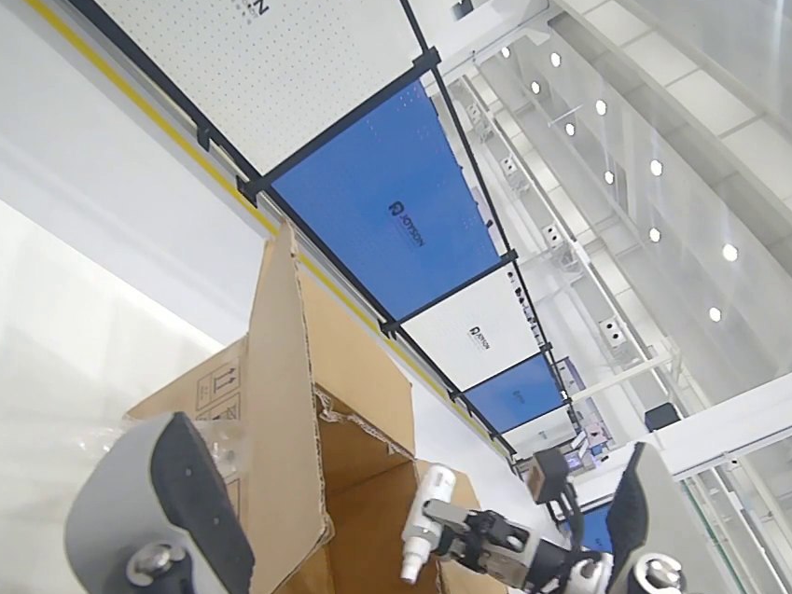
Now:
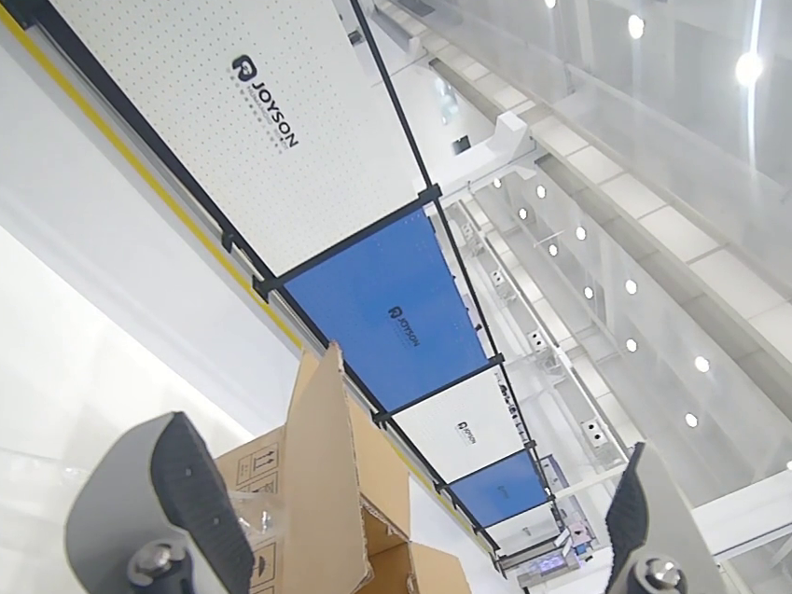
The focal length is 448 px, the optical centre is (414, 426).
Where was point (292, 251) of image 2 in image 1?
[276, 143]
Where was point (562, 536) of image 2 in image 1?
[579, 438]
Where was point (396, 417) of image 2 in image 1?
[406, 325]
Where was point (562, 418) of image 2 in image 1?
[578, 318]
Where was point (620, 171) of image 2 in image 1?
[646, 29]
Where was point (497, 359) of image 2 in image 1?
[510, 256]
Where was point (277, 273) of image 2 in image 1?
[262, 171]
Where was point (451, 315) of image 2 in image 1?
[459, 210]
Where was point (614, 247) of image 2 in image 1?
[638, 121]
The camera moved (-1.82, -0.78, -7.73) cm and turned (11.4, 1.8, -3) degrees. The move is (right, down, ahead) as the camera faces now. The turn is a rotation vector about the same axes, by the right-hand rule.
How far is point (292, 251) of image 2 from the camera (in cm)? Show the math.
In image 1: (276, 143)
Lens distortion: too large to triangulate
Depth ≈ 244.0 cm
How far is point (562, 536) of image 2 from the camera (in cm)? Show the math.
In image 1: (579, 438)
Lens distortion: small
Corrected for the turn = (579, 438) rotated by (-11.4, -1.8, 3) degrees = (564, 537)
Shift in x = 564 − 562 = 2 px, too small to triangulate
Depth ≈ 584.2 cm
